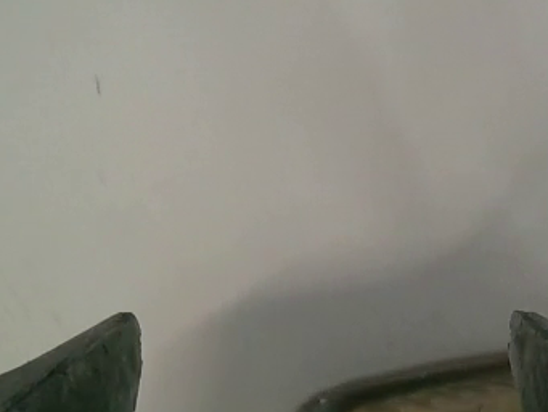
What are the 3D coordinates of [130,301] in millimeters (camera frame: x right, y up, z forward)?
(-72, -49, 321)

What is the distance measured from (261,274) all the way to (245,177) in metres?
0.056

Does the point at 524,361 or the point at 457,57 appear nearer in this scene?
the point at 524,361

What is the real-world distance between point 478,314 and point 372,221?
10.3cm

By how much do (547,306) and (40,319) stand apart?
0.341 metres

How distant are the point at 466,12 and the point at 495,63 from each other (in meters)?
0.044

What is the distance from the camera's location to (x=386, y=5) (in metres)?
0.432

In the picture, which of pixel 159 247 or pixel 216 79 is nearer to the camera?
pixel 159 247

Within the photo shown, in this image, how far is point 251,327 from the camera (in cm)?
34.4

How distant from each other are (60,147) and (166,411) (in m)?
0.142

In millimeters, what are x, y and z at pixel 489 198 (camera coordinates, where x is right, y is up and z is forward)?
(154, 5, 437)

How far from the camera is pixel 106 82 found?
1.112ft

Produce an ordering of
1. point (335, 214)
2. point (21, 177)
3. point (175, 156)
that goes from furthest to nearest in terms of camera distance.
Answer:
point (335, 214) → point (175, 156) → point (21, 177)

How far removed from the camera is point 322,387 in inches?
13.95

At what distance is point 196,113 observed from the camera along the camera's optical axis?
35.7cm

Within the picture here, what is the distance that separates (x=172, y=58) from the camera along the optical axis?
1.174 ft

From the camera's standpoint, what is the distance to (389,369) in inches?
14.77

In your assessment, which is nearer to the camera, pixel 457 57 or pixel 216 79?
pixel 216 79

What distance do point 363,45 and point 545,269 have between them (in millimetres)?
211

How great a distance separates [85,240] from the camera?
31.8 cm

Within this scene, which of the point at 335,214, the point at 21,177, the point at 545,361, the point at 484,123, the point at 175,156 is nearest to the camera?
the point at 545,361

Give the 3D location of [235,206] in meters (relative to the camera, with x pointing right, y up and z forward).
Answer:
(-0.021, -0.001, 0.355)

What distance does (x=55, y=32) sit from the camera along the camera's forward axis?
33.4cm
